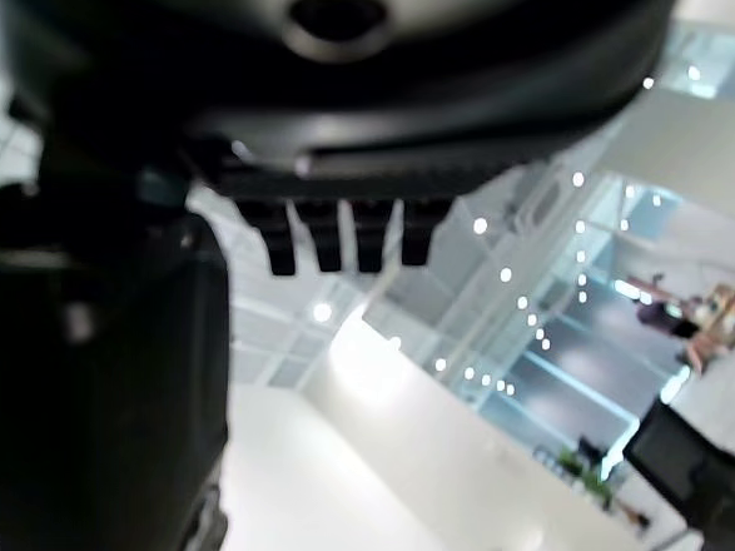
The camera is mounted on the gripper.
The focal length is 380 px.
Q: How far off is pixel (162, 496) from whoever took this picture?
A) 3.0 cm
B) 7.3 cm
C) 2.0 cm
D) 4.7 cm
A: B)
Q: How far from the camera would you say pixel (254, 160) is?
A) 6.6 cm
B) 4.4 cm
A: A)
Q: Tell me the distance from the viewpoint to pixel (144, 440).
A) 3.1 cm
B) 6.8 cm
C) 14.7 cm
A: B)
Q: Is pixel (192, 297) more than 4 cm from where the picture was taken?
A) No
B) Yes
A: B)
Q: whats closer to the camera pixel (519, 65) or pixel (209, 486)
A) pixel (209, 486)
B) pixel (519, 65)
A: B)
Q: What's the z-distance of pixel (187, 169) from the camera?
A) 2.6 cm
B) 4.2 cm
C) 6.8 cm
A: C)
